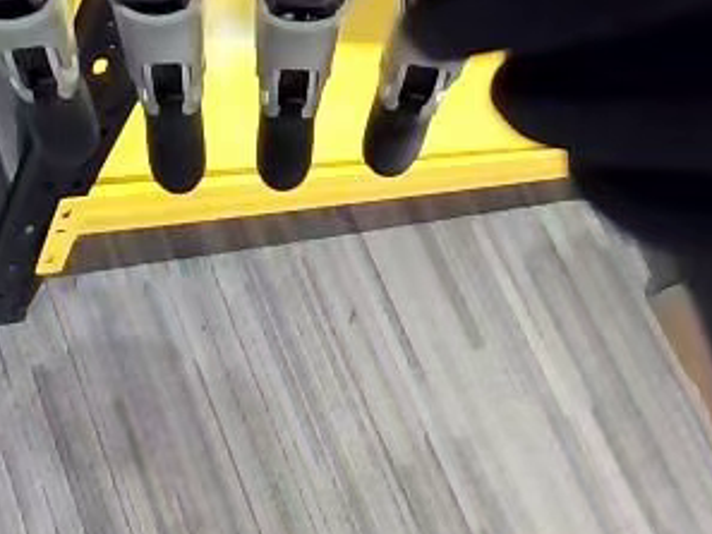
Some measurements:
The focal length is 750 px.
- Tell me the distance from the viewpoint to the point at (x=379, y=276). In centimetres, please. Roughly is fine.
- 98 cm
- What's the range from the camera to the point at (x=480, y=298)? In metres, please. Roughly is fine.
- 1.09 m
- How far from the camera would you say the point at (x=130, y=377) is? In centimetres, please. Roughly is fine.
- 69 cm
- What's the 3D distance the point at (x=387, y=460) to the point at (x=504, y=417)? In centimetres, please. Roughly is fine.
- 22 cm
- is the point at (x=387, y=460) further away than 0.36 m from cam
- yes
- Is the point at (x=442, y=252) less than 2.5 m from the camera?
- yes
